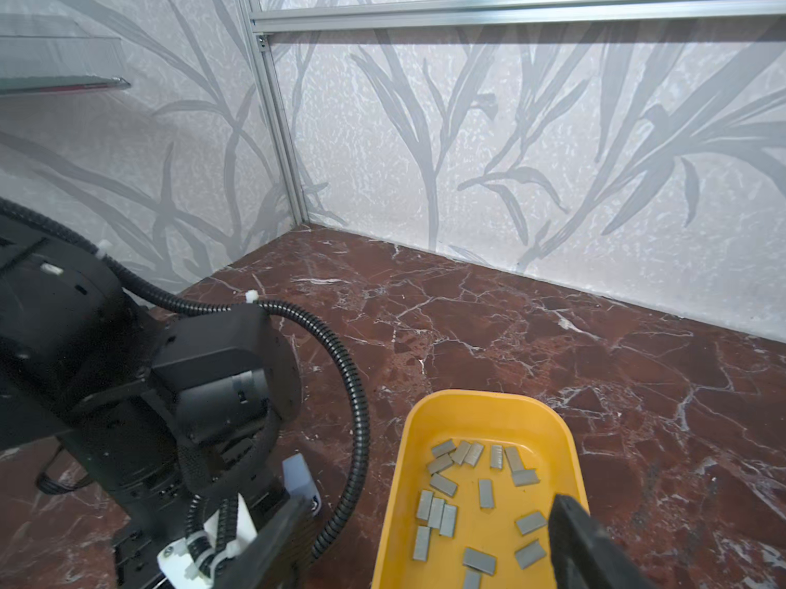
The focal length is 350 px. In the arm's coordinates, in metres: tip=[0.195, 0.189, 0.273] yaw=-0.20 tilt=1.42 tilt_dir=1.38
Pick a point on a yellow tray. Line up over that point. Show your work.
Yellow tray: pixel (399, 482)
Spot straight below the gripper: below the picture
Offset right in the picture ≈ -0.032 m
Offset up in the picture ≈ 0.125 m
Picture right, in the arm's axes = (cos(yaw), sin(yaw)) = (cos(-0.20), sin(-0.20)) = (0.980, -0.199)
Picture up, in the arm's axes = (-sin(yaw), cos(yaw)) = (0.199, 0.980)
Move = offset right × picture right + offset up × picture up = -0.032 × (0.980, -0.199) + 0.125 × (0.199, 0.980) = (-0.006, 0.129) m
New position = tip + move = (0.195, 0.189) + (-0.006, 0.129) = (0.189, 0.318) m
Length of the move = √((-0.006)² + 0.129²) = 0.129 m
Lined up to begin with (within 0.02 m)? 0.129 ≥ 0.02, so no
